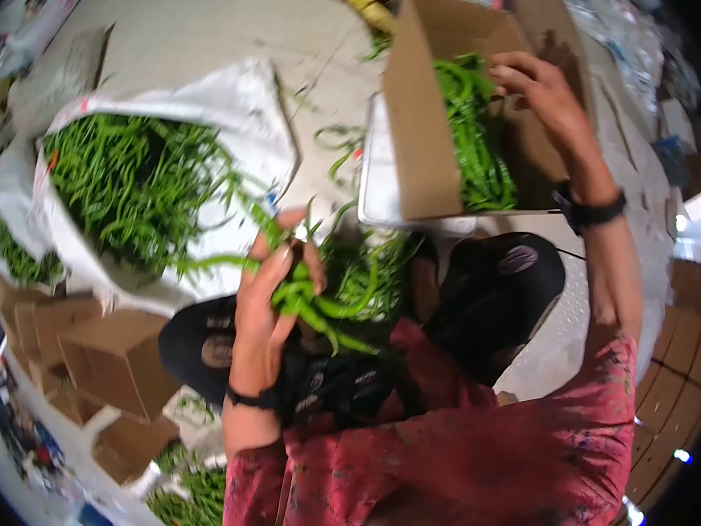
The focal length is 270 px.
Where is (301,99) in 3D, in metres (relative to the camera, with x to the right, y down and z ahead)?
(-0.131, -0.453, 0.641)

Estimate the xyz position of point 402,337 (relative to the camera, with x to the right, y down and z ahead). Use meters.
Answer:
(0.093, 0.132, 0.463)

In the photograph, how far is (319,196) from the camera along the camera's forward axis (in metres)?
0.686

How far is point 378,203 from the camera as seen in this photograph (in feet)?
1.954

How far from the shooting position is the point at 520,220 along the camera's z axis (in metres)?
0.663

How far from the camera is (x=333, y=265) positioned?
27.18 inches

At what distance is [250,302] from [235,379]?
114 millimetres

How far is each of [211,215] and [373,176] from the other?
0.445m

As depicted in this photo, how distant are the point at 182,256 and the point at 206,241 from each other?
0.091 meters

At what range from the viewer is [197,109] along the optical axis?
0.464 meters

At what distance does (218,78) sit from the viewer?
0.510m

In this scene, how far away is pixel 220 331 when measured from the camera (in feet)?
0.981

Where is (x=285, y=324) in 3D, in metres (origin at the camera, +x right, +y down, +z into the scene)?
(-0.068, 0.066, 0.276)

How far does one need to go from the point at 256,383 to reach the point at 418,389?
0.712 feet

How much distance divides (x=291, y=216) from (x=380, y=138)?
416 mm

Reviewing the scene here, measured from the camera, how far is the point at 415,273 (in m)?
0.683

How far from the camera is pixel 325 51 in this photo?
620 mm

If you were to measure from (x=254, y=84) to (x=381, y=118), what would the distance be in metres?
0.341
